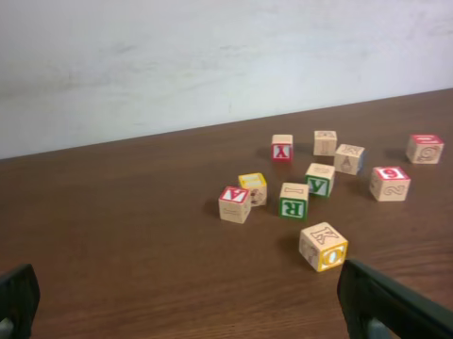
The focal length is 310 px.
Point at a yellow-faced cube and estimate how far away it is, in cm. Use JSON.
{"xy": [251, 182], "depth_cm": 38.4}
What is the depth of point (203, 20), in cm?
53.9
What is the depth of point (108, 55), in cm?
55.3
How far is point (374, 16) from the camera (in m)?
0.560
